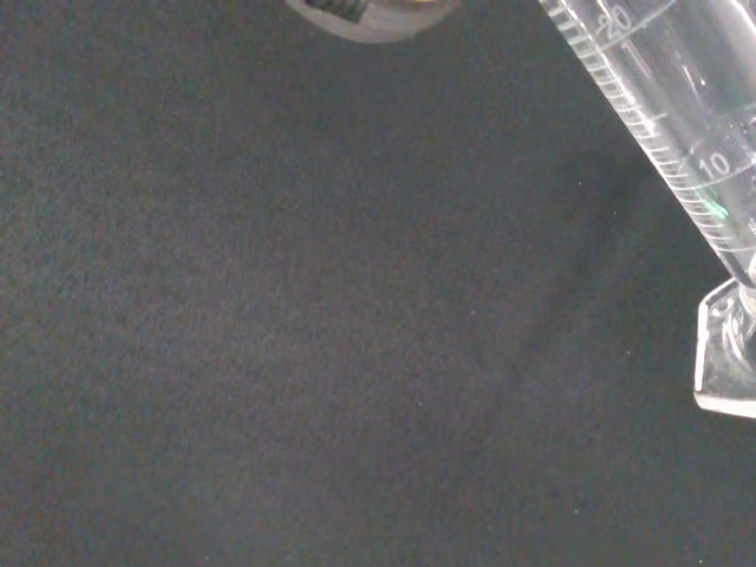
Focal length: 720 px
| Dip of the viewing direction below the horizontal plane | 74° |
